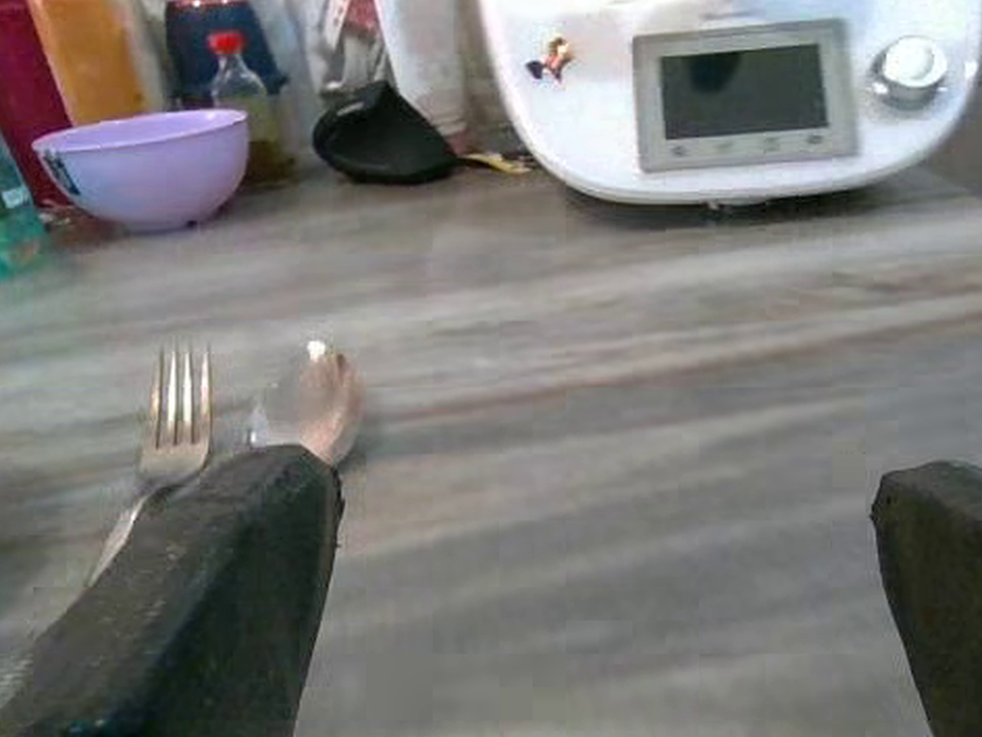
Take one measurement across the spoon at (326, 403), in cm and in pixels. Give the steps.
True size ≈ 3.3 cm
Endpoints: (267, 389), (360, 411)
Apparent size = √((360 - 267)² + (411 - 389)²) = 96 px
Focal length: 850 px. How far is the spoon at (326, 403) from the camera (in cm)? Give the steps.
Distance from the camera = focal length × true size / apparent size = 850 × 3.3 / 96 = 29.2 cm
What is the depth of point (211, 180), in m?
0.571
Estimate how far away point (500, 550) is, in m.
0.236
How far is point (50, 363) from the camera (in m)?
0.390
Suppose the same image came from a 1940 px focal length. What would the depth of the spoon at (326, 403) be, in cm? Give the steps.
Distance from the camera = focal length × true size / apparent size = 1940 × 3.3 / 96 = 66.7 cm
